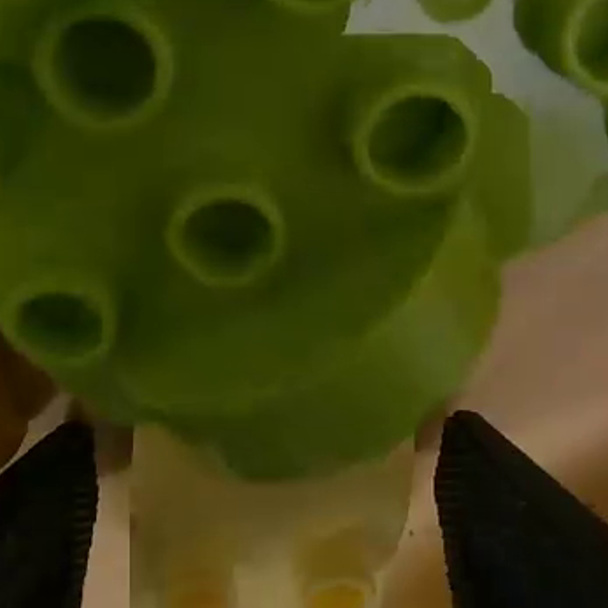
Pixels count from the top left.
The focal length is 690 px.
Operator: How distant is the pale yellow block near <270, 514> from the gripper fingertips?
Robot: I'd put it at 0.4 in.
